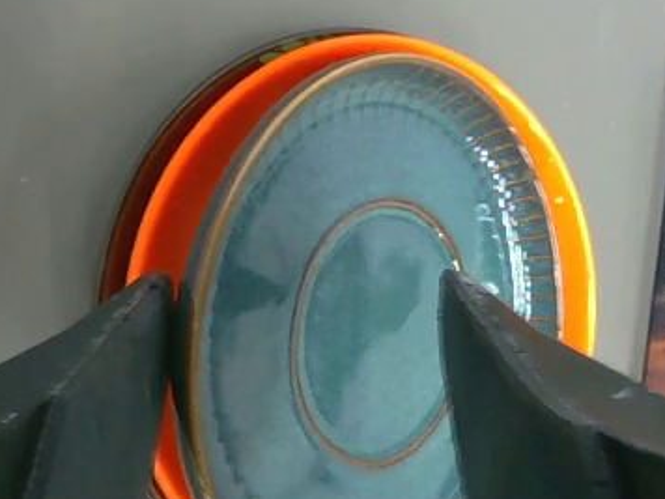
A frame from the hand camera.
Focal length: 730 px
The depth of the teal plate @ <372, 348> is 0.191 metres.
The depth of point <60, 423> is 0.083 metres.
The depth of the orange plate @ <169, 234> is 0.166 metres.
The depth of point <174, 451> is 0.162 metres.
